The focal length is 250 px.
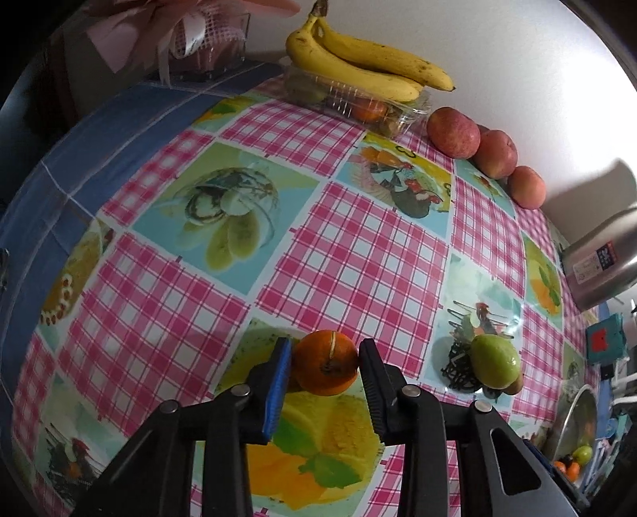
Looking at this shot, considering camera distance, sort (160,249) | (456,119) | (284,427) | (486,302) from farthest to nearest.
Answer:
(456,119) > (486,302) > (160,249) > (284,427)

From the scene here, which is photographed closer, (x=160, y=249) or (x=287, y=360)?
(x=287, y=360)

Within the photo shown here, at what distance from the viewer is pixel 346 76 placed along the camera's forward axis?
0.196 metres

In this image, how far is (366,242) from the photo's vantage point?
0.183 m

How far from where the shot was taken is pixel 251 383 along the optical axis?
0.263 feet

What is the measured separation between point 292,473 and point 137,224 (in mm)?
207

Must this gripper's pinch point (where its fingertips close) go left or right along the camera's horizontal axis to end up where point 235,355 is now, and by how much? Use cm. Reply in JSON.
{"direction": "left", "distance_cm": 5.1}

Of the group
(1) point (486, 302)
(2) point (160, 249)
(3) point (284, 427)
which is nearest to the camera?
(3) point (284, 427)

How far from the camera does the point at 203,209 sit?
16.5 cm

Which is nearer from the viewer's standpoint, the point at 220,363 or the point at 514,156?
the point at 220,363

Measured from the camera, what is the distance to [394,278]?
17.8 cm

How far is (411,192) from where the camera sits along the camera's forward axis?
217 mm

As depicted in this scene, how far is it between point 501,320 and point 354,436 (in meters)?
0.174

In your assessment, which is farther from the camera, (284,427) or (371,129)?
(371,129)

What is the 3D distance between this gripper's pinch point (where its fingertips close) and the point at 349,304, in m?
0.041

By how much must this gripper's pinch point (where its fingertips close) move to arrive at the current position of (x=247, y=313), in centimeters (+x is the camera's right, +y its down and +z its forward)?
(-4.7, -1.4, 1.5)

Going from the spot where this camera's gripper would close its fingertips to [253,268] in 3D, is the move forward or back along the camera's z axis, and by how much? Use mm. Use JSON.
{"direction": "forward", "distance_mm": 26}

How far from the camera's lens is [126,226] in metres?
0.145

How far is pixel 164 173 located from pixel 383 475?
11.55 inches

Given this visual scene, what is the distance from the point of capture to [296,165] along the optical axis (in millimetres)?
198

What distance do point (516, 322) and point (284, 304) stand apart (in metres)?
0.231

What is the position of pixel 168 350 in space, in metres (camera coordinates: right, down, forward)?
(-0.095, 0.043, 0.124)

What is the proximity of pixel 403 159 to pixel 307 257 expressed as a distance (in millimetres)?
171

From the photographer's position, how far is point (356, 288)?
0.168 meters

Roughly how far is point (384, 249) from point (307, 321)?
0.083 meters

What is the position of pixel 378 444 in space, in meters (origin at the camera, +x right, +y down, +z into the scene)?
(0.036, 0.106, 0.130)

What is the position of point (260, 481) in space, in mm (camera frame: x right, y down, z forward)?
(-37, 120, 106)
